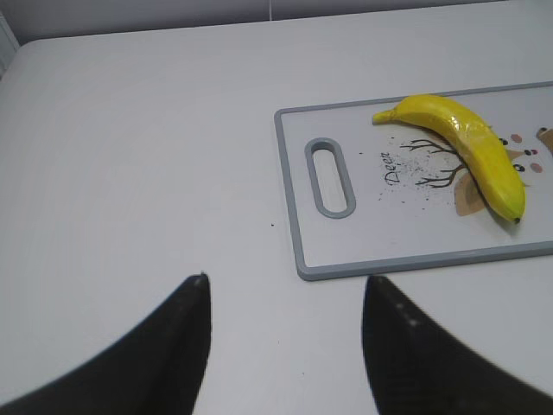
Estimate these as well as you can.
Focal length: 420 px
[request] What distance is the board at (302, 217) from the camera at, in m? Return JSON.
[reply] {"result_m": 0.416}
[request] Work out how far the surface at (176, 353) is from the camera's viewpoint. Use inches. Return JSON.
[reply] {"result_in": 3.5}
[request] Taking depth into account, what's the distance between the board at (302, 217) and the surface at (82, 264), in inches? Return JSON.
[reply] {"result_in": 8.3}
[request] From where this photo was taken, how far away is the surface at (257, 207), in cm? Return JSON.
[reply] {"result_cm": 43.1}
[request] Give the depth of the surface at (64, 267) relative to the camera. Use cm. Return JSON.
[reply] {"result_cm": 39.4}
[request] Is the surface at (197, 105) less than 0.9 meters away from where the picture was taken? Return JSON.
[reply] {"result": true}
